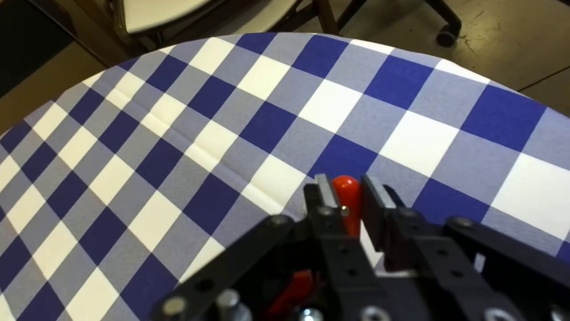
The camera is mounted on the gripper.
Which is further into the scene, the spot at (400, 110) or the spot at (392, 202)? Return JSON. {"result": "spot at (400, 110)"}
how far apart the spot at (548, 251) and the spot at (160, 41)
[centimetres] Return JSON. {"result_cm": 82.8}
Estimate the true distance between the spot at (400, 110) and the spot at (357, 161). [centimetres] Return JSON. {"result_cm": 5.6}
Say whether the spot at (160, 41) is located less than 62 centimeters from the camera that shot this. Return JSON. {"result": false}
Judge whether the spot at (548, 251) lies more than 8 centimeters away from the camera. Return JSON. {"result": true}
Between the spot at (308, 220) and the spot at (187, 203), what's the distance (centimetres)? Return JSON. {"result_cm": 20.4}
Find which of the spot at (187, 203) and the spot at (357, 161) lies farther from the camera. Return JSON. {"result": "spot at (187, 203)"}
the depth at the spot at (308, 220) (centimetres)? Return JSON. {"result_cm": 12.5}
